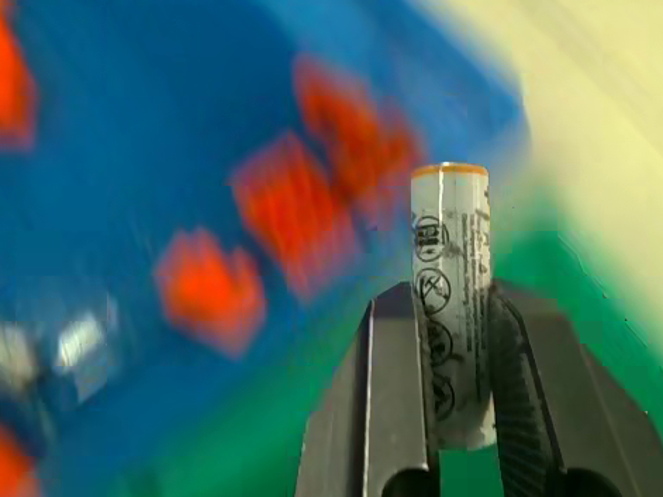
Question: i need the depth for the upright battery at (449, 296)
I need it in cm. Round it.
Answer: approximately 9 centimeters

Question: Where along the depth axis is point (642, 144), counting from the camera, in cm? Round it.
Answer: approximately 21 centimeters

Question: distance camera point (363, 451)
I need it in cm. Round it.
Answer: approximately 6 centimeters

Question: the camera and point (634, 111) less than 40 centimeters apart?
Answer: yes

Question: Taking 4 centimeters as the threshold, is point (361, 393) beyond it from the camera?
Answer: yes

